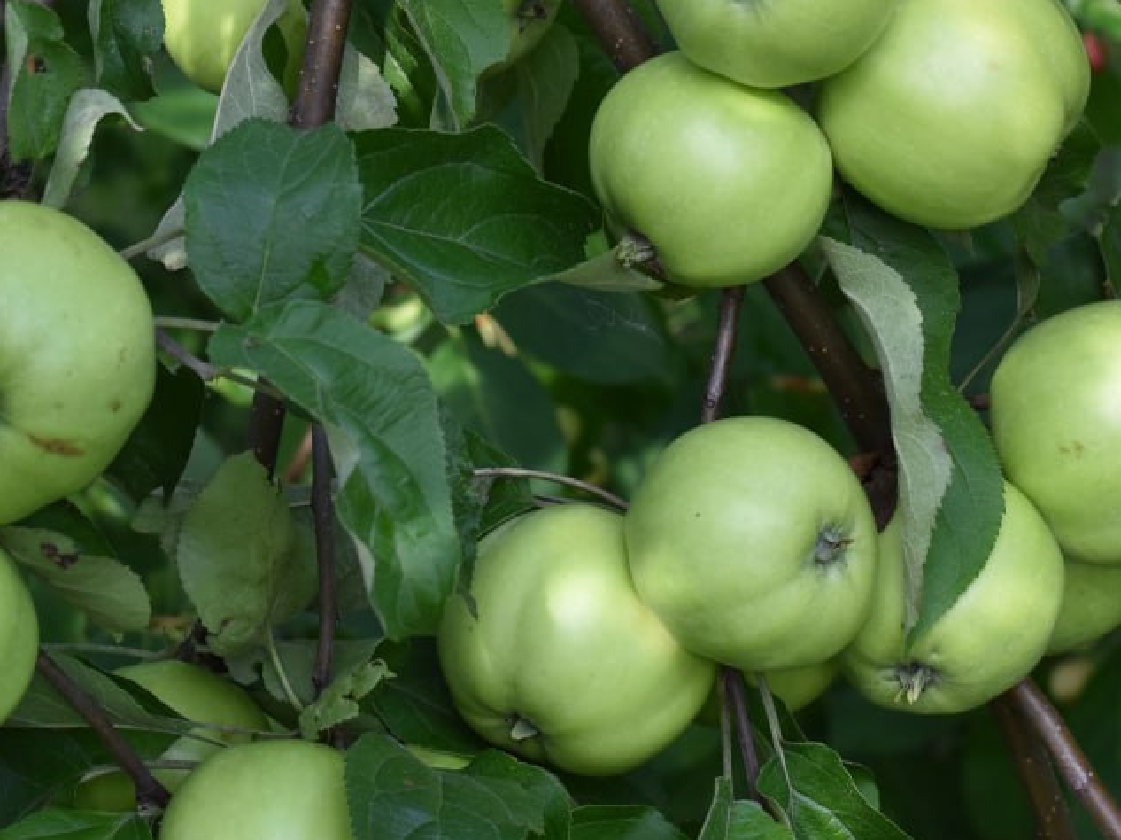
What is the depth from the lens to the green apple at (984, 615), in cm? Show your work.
Edge pixels: (1005, 485), (1005, 692)
Physical size across the view ≈ 4.6 cm
Apparent size = 692 - 485 = 207 px
Focal length ≈ 6450 px
Depth = focal length × physical size / apparent size = 6450 × 4.6 / 207 = 143.3 cm
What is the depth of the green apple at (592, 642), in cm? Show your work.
Edge pixels: (492, 530), (639, 767)
Physical size across the view ≈ 6.1 cm
Apparent size = √((639 - 492)² + (767 - 530)²) = 279 px
Depth = focal length × physical size / apparent size = 6450 × 6.1 / 279 = 141.0 cm
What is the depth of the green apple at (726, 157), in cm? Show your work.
Edge pixels: (589, 169), (833, 169)
Physical size across the view ≈ 5.4 cm
Apparent size = 833 - 589 = 244 px
Depth = focal length × physical size / apparent size = 6450 × 5.4 / 244 = 142.7 cm
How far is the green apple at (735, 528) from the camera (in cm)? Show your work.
Edge pixels: (751, 416), (749, 673)
Physical size across the view ≈ 5.6 cm
Apparent size = √((751 - 749)² + (673 - 416)²) = 257 px
Depth = focal length × physical size / apparent size = 6450 × 5.6 / 257 = 140.5 cm
